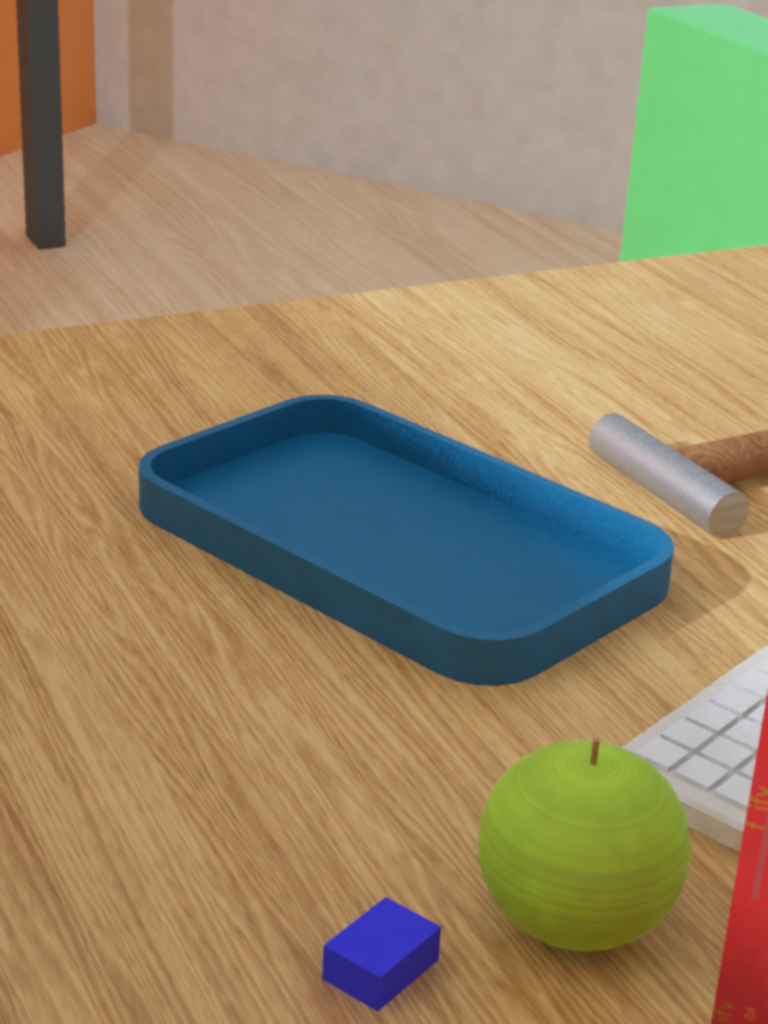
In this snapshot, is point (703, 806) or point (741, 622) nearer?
point (703, 806)

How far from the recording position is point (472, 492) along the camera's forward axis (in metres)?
0.988

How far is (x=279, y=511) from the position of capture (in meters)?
0.957

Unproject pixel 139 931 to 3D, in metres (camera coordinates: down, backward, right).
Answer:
(0.152, -0.661, -0.088)

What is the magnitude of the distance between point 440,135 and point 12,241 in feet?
3.308

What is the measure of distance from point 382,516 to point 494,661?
0.165 metres

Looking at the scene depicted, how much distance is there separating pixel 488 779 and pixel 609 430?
32.0 cm

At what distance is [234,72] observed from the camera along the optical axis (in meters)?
4.309

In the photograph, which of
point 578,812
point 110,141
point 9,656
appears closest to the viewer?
point 578,812

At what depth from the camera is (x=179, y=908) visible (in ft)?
2.208

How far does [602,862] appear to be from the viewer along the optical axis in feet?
2.045

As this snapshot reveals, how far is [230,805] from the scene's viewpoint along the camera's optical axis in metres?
0.731

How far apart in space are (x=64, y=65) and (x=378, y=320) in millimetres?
3393

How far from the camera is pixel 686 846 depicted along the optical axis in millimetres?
646

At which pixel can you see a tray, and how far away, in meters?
(409, 535), 0.940 meters

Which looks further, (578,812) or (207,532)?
(207,532)

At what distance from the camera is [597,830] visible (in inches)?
24.63

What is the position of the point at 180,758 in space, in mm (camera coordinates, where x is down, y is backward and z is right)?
(102, -758, -85)
